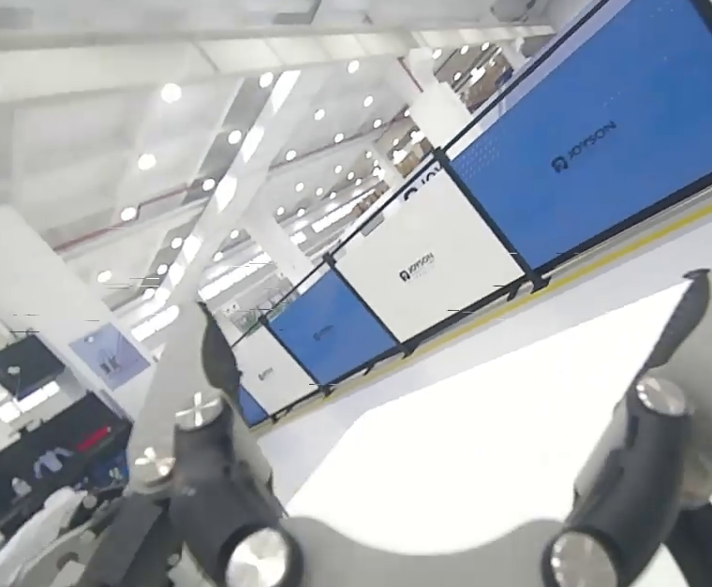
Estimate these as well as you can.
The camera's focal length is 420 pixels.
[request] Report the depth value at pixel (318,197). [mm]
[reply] 5590 mm
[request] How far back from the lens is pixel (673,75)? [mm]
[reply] 1342 mm
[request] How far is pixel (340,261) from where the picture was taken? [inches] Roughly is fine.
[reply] 129 in
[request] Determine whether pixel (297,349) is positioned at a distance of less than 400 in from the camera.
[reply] Yes
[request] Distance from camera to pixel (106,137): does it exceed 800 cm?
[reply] No
